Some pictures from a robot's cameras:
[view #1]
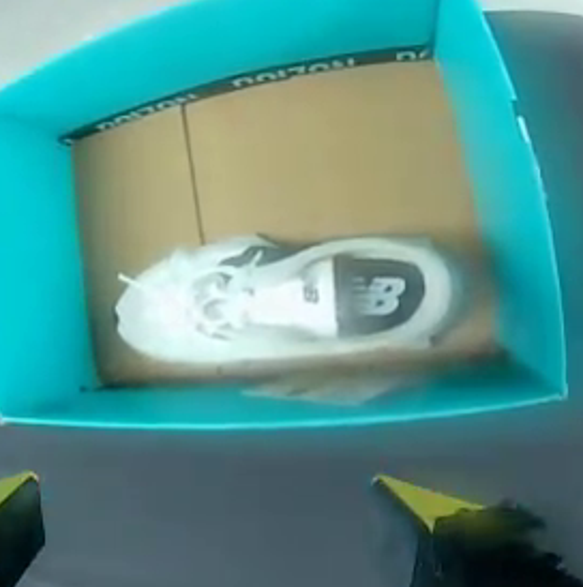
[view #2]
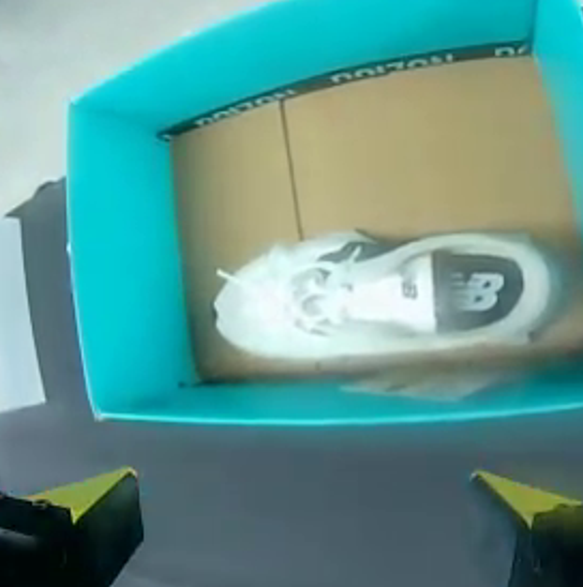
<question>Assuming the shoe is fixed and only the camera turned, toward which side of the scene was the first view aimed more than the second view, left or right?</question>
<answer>right</answer>
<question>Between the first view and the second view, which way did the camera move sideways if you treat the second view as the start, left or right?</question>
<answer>right</answer>
